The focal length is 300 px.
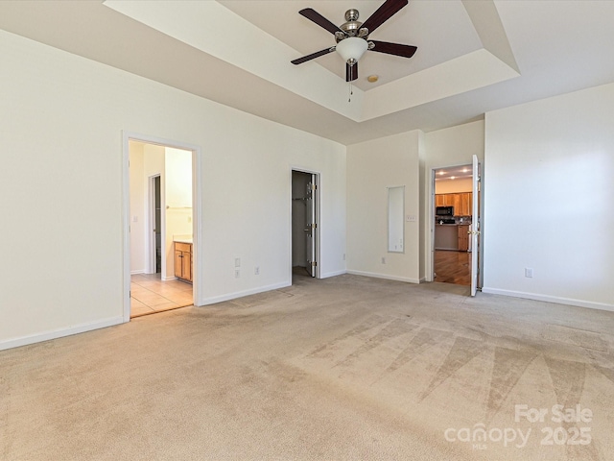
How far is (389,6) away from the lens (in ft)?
7.31

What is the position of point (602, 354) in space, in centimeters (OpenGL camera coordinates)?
(248, -104, -249)

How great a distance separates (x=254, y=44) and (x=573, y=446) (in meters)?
4.05

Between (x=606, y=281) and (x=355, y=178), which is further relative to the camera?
(x=355, y=178)

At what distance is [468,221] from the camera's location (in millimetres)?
10961

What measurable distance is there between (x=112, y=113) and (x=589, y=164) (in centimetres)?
580

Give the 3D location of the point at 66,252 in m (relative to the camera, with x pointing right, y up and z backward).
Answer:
(-2.38, -0.21, -2.94)

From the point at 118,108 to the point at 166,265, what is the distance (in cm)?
322

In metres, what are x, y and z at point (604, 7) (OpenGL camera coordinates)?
(2.38, 1.78, -2.37)

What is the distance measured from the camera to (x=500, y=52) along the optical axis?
10.5 feet

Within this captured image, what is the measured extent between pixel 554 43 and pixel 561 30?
21 centimetres

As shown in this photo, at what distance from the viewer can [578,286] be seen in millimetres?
3916

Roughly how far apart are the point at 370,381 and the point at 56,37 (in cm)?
396

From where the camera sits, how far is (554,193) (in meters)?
4.06

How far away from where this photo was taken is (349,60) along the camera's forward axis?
9.03 ft

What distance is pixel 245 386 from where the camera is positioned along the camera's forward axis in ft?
6.66

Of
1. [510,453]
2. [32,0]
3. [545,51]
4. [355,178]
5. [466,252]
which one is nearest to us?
[510,453]

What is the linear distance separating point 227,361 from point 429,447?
1.55 meters

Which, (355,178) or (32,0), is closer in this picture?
(32,0)

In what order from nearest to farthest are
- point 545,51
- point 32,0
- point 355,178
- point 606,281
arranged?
1. point 32,0
2. point 545,51
3. point 606,281
4. point 355,178

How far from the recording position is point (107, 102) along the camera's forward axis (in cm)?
318

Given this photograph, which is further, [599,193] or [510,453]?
[599,193]

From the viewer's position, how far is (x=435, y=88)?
4.06 meters
